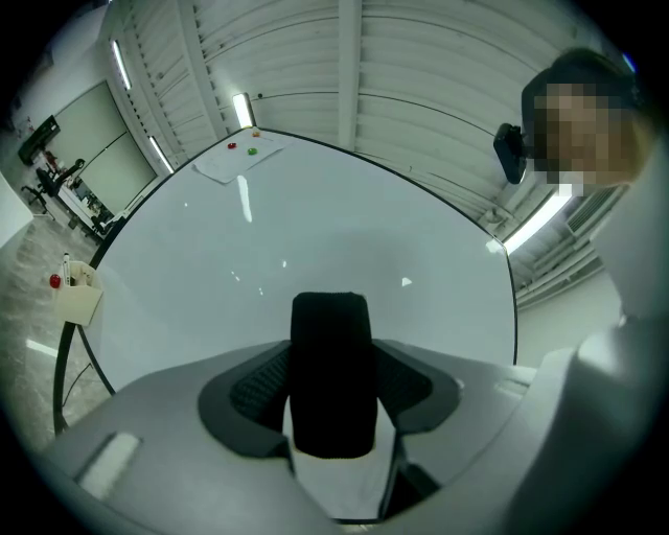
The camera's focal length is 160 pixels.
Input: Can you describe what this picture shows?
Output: A wide-angle view from a gripper facing a large whiteboard with a few small coloured objects on it, in a room with a white ribbed ceiling, and a person whose face is blurred at the upper right.
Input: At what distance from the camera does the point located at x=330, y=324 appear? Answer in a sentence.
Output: In camera coordinates, the point located at x=330, y=324 has a depth of 0.096 m.
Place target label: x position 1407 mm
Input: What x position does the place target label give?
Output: The label gives an x position of 1407 mm.
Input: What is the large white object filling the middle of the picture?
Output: It is a whiteboard with a dark frame.
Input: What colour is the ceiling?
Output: White.
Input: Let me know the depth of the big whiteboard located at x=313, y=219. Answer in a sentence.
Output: The depth of the big whiteboard located at x=313, y=219 is 0.308 m.
